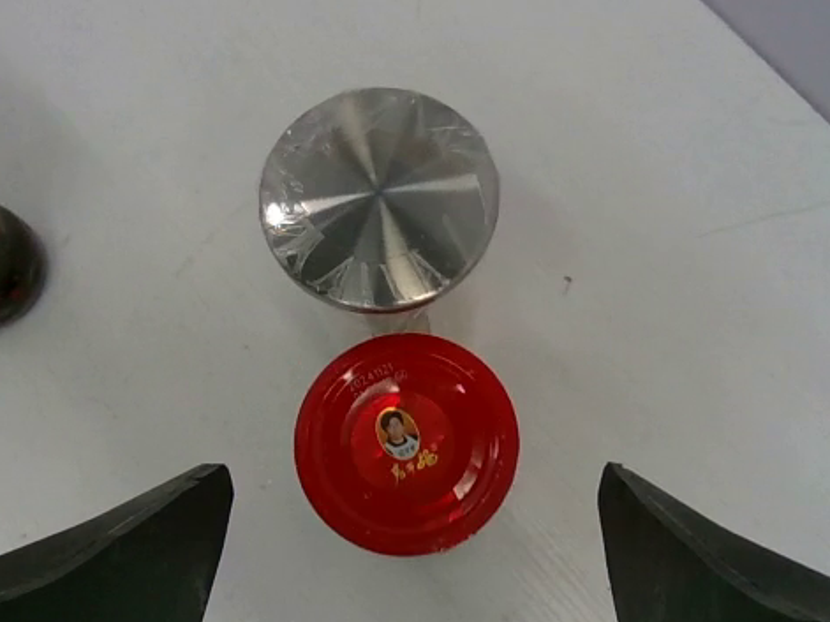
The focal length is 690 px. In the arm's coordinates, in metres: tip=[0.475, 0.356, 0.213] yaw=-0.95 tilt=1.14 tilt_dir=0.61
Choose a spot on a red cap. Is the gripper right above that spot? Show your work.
Red cap: pixel (406, 443)
Going straight down, the gripper lands at: (419, 504)
Offset right in the image ≈ -0.004 m
Offset up in the image ≈ 0.017 m
Image right, in the arm's axes = (cos(yaw), sin(yaw)) = (cos(-0.95), sin(-0.95)) = (0.582, -0.813)
Image up, in the arm's axes = (-sin(yaw), cos(yaw)) = (0.813, 0.582)
Move = offset right · image right + offset up · image up = -0.004 · (0.582, -0.813) + 0.017 · (0.813, 0.582) = (0.011, 0.013) m
New position = tip + move = (0.475, 0.356) + (0.011, 0.013) = (0.486, 0.369) m
Distance to move = √(0.011² + 0.013²) = 0.017 m
Lined up (within 0.02 m)? 0.017 < 0.02, so yes
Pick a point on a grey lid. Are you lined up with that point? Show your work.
Grey lid: pixel (379, 196)
Going straight down, the gripper lands at: (419, 504)
Offset right in the image ≈ -0.011 m
Offset up in the image ≈ 0.084 m
Image right, in the arm's axes = (cos(yaw), sin(yaw)) = (cos(-0.95), sin(-0.95)) = (0.582, -0.813)
Image up, in the arm's axes = (-sin(yaw), cos(yaw)) = (0.813, 0.582)
Move = offset right · image right + offset up · image up = -0.011 · (0.582, -0.813) + 0.084 · (0.813, 0.582) = (0.062, 0.058) m
New position = tip + move = (0.475, 0.356) + (0.062, 0.058) = (0.537, 0.414) m
Distance to move = √(0.062² + 0.058²) = 0.085 m
Lined up (within 0.02 m)? 0.085 ≥ 0.02, so no
